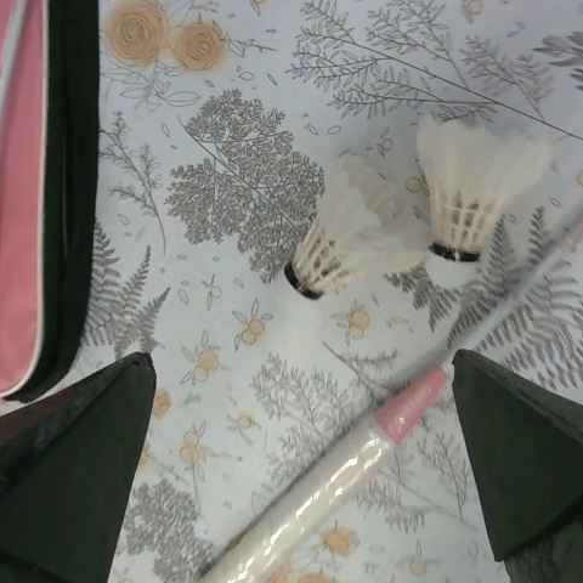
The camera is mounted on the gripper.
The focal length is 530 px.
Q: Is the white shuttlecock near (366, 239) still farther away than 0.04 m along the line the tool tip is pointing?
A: Yes.
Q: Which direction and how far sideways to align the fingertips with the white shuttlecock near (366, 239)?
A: About 31 mm right.
